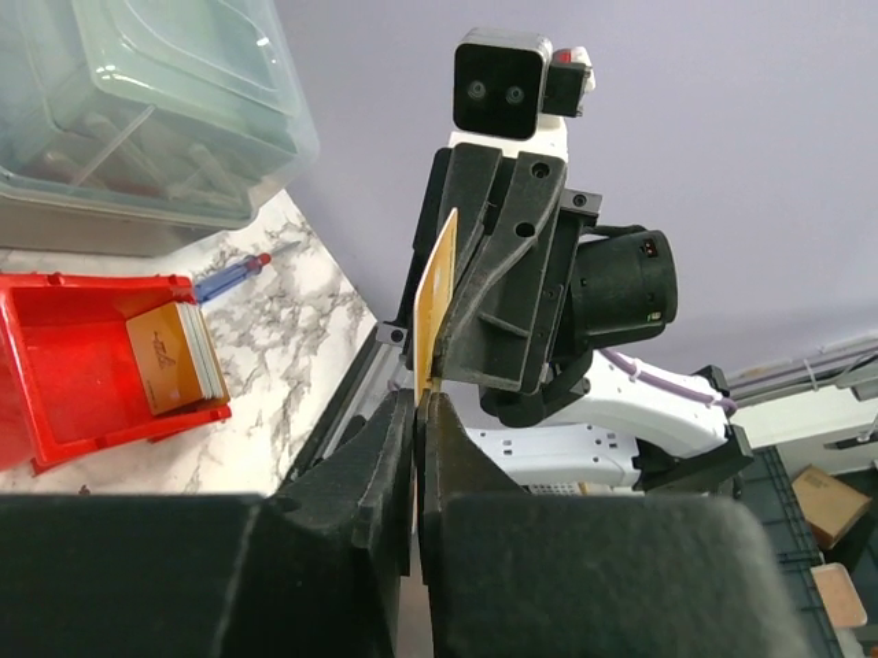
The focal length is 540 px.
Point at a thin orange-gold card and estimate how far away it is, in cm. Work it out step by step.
Pixel: (162, 352)
Opposite edges: (151, 312), (178, 406)
Size in pixels = √((178 - 151)² + (406 - 312)²) = 98 px
Physical size ≈ 8.3 cm
Depth = focal length · physical size / size in pixels = 540 · 8.3 / 98 = 45.7 cm
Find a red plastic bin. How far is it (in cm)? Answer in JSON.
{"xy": [72, 390], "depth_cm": 40.7}
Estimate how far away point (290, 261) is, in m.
0.685
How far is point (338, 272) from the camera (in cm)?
77.3
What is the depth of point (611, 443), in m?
0.520
